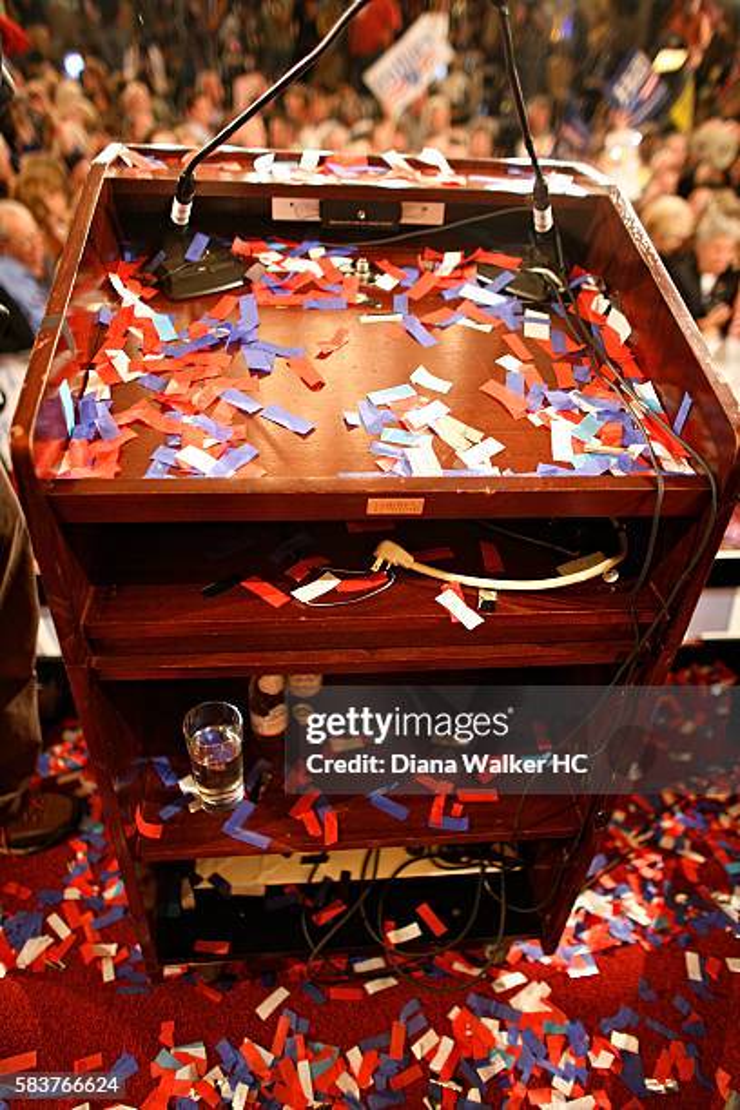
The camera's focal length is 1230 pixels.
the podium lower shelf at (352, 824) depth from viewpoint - 148.3 cm
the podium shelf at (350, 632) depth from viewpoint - 126.4 cm
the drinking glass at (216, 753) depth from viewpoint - 147.5 cm
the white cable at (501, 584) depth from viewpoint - 128.6 cm
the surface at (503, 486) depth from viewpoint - 116.5 cm
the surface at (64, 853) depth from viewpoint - 184.6 cm
